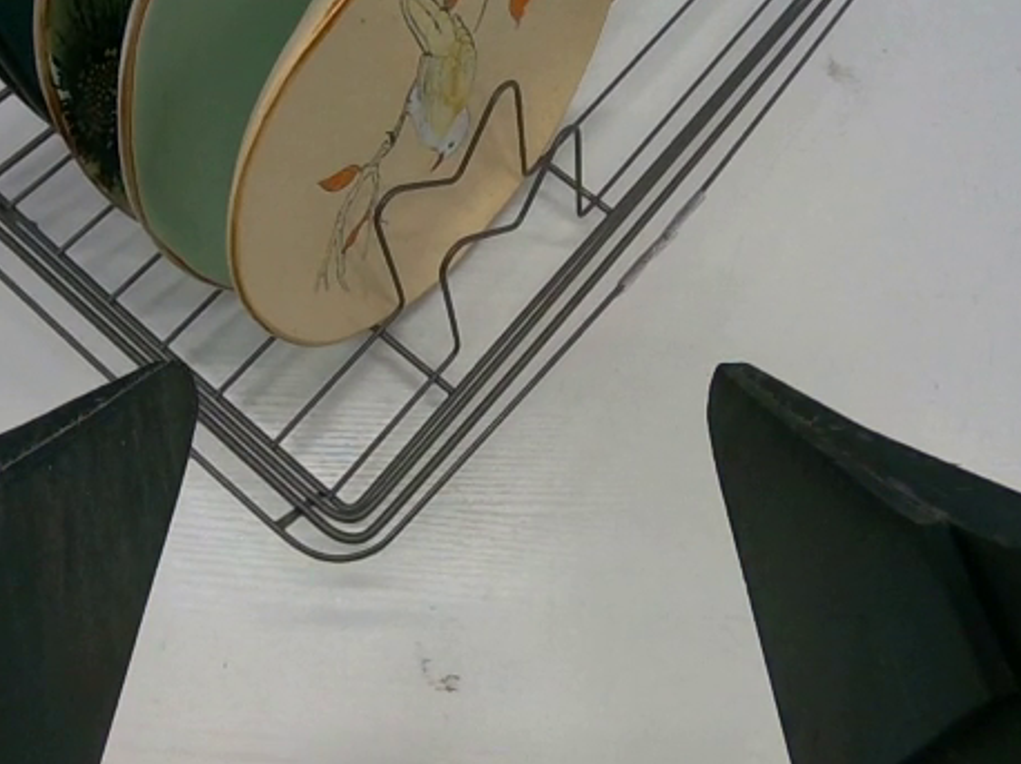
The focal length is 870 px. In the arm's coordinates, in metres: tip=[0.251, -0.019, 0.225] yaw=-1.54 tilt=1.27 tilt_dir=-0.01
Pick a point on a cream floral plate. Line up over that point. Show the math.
Cream floral plate: at (449, 87)
Going straight down, the gripper lands at: (402, 524)
Offset right in the picture: about 0.006 m
Offset up in the picture: about 0.135 m
Picture right, in the arm's axes = (cos(yaw), sin(yaw)) = (cos(-1.54), sin(-1.54)) = (0.031, -1.000)
Picture up, in the arm's axes = (-sin(yaw), cos(yaw)) = (1.000, 0.031)
Move = offset right * picture right + offset up * picture up = 0.006 * (0.031, -1.000) + 0.135 * (1.000, 0.031) = (0.135, -0.002) m
Goal = tip + move = (0.251, -0.019) + (0.135, -0.002) = (0.386, -0.021) m
Length of the move = sqrt(0.135^2 + (-0.002)^2) = 0.135 m
Lined up already (within 0.02 m)? 0.135 >= 0.02, so no
